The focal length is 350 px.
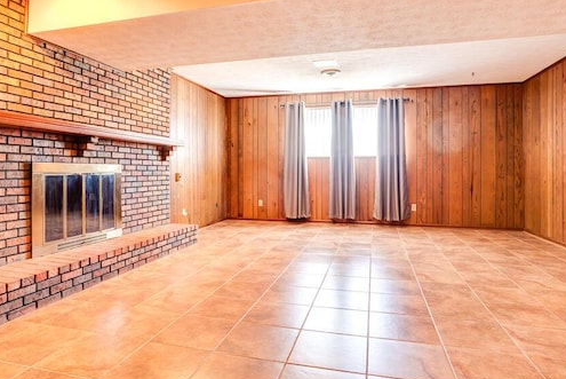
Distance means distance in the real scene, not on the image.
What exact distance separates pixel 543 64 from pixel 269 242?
4281 millimetres

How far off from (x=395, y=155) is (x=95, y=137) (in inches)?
181

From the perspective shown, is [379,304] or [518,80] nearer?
[379,304]

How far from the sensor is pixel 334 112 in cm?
619

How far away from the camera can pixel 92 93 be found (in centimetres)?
326

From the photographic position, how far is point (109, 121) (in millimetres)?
3486

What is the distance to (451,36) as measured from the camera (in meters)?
2.77

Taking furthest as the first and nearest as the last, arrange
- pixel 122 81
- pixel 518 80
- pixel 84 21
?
pixel 518 80 → pixel 122 81 → pixel 84 21

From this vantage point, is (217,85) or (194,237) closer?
(194,237)

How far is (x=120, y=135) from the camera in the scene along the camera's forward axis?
3247 mm

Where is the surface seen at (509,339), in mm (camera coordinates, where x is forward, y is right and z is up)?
(2045, 1258, -830)

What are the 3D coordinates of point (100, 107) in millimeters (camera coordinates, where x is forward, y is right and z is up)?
(3364, -1829, 823)

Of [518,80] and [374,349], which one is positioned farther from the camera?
[518,80]

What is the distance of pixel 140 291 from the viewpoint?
2721 mm

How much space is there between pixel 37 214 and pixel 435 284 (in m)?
3.27

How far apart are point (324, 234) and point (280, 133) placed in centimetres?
225

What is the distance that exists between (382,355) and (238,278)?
4.97 feet

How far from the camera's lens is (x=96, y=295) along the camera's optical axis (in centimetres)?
261

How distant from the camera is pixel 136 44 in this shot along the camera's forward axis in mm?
2850

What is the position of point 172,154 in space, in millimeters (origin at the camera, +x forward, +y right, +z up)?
(4777, -1553, 499)

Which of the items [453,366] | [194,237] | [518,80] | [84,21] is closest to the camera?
[453,366]

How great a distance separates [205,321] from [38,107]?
7.12 feet

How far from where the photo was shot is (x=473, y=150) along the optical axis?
5827mm
